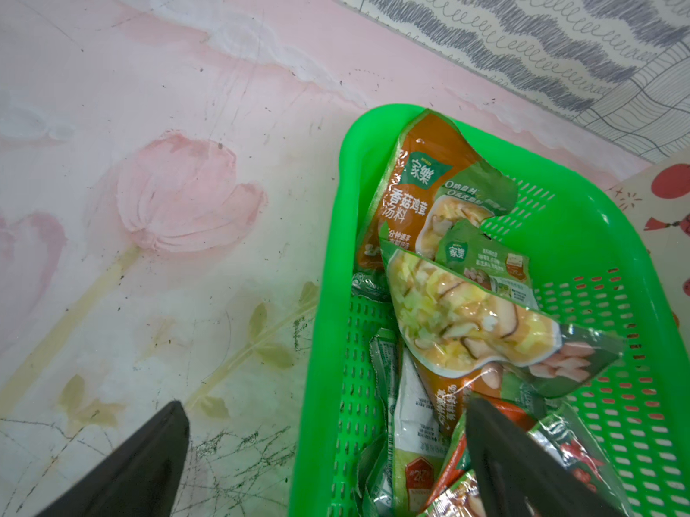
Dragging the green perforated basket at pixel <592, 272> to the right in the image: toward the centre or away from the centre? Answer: Away from the centre
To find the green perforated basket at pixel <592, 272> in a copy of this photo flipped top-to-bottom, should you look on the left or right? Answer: Right
